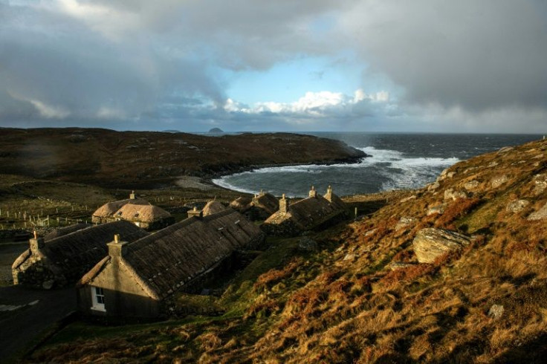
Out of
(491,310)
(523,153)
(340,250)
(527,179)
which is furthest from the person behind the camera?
(523,153)

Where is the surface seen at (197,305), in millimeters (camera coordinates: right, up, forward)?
(-4680, -7602, 20922)

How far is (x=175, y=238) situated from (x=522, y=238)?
21.7m

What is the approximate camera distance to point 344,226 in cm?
3550

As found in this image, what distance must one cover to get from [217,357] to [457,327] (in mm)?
8898

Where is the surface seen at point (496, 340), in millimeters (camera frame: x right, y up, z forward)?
(6363, -4521, 9703)

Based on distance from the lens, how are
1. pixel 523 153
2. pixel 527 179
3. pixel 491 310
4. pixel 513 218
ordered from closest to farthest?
1. pixel 491 310
2. pixel 513 218
3. pixel 527 179
4. pixel 523 153

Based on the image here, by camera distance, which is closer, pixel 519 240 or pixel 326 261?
pixel 519 240

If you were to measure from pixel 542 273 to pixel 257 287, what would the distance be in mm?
14699

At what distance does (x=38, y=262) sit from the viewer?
89.7ft

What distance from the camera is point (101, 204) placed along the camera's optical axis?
6481cm

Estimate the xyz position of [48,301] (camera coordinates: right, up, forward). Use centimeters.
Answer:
(-1682, -893, 2548)

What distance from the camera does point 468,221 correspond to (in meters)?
20.3

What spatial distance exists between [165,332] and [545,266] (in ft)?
56.0

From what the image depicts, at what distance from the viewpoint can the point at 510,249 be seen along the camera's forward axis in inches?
596

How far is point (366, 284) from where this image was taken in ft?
58.2

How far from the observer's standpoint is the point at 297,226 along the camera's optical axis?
130 ft

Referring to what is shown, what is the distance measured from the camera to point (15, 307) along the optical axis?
24.2m

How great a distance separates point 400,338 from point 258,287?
11.8m

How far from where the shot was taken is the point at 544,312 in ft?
33.2

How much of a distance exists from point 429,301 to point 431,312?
1013mm

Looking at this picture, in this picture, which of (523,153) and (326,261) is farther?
(523,153)

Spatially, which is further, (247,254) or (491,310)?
(247,254)
